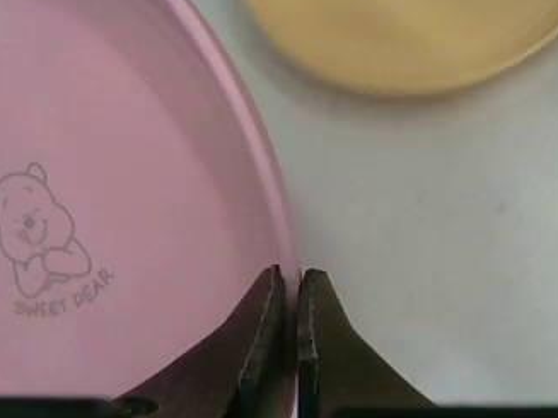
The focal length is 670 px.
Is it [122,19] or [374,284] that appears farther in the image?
[374,284]

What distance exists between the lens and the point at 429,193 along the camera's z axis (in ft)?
1.096

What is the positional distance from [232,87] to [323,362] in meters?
0.069

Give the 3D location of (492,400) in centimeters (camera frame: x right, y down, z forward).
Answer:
(10.0, 9.0, 30.7)

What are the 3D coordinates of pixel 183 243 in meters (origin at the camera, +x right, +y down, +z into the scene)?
(-0.024, 0.009, 0.174)

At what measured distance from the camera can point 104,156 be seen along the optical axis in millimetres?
179

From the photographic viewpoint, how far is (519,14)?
1.082 feet

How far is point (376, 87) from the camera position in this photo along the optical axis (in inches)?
13.48

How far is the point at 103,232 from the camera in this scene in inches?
7.30

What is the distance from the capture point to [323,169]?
354 mm

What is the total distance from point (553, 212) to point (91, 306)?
22.1 cm

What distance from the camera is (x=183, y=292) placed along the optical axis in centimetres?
17.7

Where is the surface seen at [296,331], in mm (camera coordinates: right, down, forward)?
(3, 19, 106)

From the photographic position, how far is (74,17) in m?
0.172

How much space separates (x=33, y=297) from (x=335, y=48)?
0.216m

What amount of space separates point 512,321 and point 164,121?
0.697 ft

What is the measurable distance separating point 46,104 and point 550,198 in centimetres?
23.4

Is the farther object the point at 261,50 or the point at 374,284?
the point at 261,50

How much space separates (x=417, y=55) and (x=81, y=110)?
0.212 meters

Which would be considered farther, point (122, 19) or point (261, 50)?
point (261, 50)

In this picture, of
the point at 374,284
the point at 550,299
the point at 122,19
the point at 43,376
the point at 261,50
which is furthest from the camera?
the point at 261,50

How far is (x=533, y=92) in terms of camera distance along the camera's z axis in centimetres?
32.5

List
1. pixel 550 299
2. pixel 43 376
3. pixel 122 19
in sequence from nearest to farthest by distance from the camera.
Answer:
pixel 122 19
pixel 43 376
pixel 550 299
